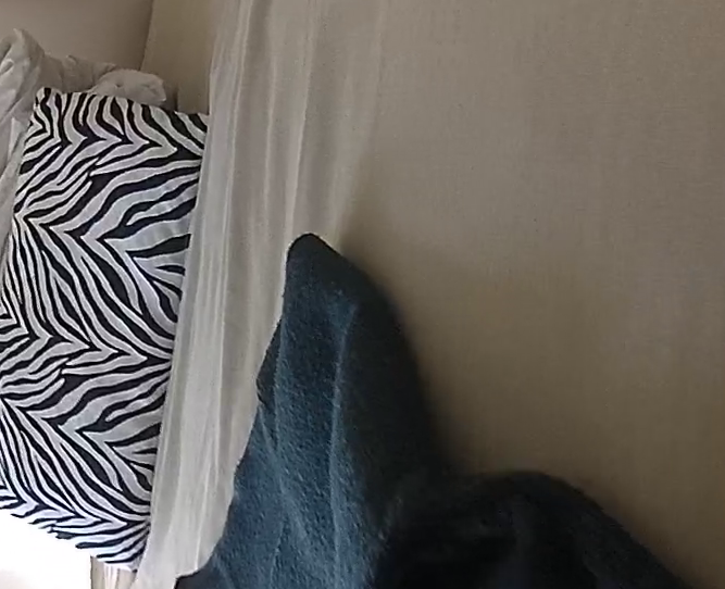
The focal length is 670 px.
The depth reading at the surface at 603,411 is 10.9 cm.
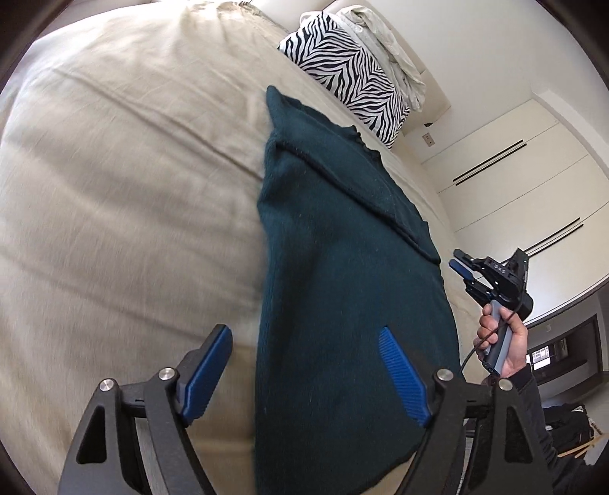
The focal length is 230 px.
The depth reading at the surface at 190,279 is 11.5 cm.
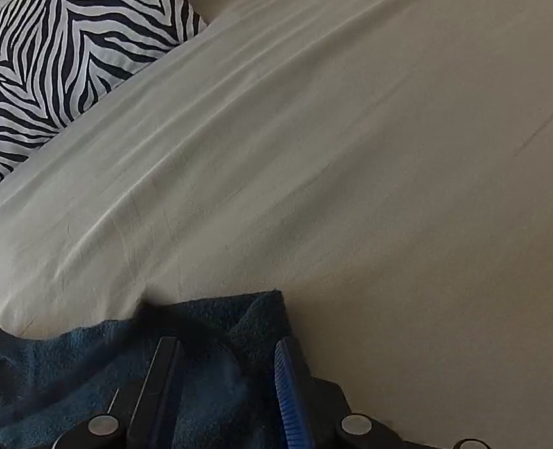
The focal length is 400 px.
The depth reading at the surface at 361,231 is 19.4 cm.
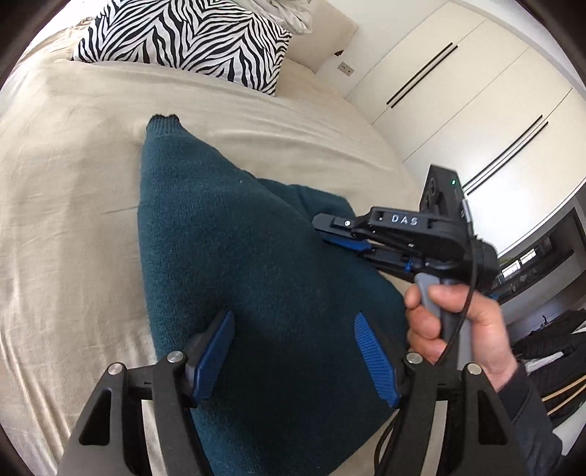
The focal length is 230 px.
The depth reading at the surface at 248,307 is 12.8 cm.
